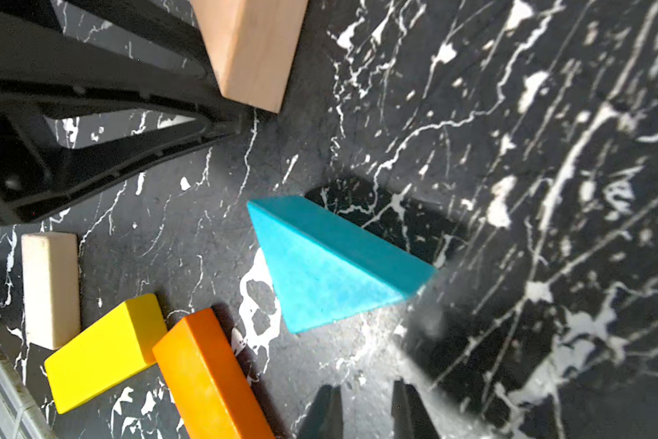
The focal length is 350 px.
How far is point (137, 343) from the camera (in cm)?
15.7
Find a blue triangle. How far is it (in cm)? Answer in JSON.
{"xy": [340, 272], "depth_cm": 9.3}
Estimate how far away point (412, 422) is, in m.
0.077
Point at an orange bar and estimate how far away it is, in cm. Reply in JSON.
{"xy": [227, 426], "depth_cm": 13.5}
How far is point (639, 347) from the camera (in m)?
0.090
